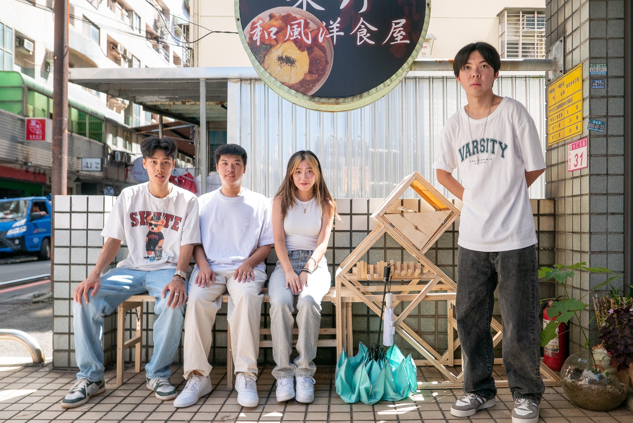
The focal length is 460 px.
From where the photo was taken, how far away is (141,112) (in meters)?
29.7

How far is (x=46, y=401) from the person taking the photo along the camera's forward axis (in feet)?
9.32

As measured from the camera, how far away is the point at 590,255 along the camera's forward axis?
10.0 ft

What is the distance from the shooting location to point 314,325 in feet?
9.37

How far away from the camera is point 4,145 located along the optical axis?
1662cm

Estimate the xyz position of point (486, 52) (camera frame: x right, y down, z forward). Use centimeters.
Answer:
(90, -84, 245)

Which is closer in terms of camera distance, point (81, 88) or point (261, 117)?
point (261, 117)

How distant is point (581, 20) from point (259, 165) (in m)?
3.80

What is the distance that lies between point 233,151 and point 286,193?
1.56ft

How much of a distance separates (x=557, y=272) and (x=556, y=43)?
71.5 inches

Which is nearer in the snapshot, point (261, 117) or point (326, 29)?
point (326, 29)

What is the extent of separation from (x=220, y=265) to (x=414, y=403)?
1.52 metres

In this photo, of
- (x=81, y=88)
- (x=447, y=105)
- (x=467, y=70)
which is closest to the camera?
(x=467, y=70)

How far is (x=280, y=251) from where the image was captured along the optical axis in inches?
122

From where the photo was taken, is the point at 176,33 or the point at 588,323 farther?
the point at 176,33

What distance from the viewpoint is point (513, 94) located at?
5.89 m

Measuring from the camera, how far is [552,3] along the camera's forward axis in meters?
3.62

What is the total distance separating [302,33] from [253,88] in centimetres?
305

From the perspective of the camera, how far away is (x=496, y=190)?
2.44 m

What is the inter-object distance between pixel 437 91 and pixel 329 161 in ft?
5.32

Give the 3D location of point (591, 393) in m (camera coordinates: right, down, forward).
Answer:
(1.53, 1.01, 2.57)

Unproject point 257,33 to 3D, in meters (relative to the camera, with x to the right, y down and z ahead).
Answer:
(-0.38, -1.16, 3.00)

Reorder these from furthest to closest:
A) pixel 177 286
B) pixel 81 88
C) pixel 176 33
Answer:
pixel 176 33
pixel 81 88
pixel 177 286
